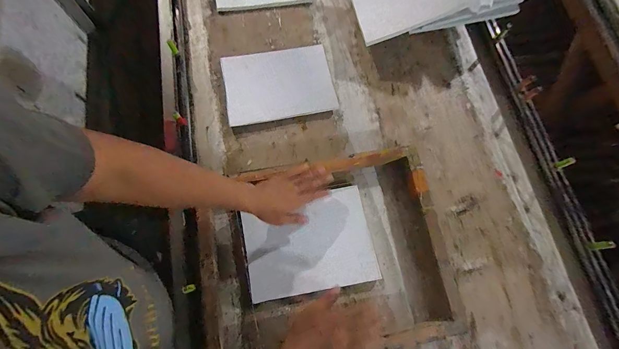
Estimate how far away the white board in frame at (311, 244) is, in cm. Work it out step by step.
Edge pixels: (246, 256), (369, 231)
Actual size: about 27.1 cm
Size in pixels = sqrt((369 - 246)^2 + (256 - 231)^2) = 126 px
Focal length: about 300 px
Depth = focal length * actual size / size in pixels = 300 * 27.1 / 126 = 64.5 cm
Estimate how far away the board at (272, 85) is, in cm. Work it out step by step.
Edge pixels: (225, 94), (332, 79)
Actual size: about 27.8 cm
Size in pixels = sqrt((332 - 225)^2 + (94 - 79)^2) = 108 px
Depth = focal length * actual size / size in pixels = 300 * 27.8 / 108 = 77.2 cm
